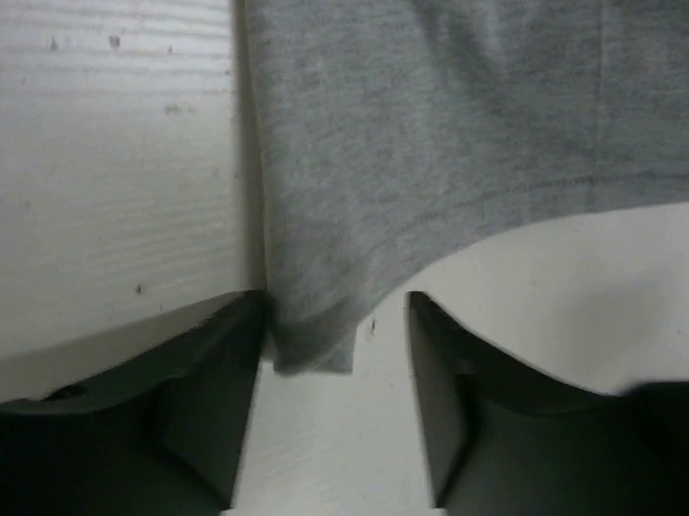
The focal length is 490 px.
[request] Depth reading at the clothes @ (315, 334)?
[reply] 16.2 centimeters
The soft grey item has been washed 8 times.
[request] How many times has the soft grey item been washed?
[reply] 8 times
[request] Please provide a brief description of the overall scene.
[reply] A piece of grey fabric lies across a pale surface with small dark marks and faint lines. Two black gripper fingers enter from the bottom of the view, spaced apart on either side of a corner of the fabric.
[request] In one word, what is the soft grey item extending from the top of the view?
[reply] Fabric
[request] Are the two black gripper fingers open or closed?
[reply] They are open.
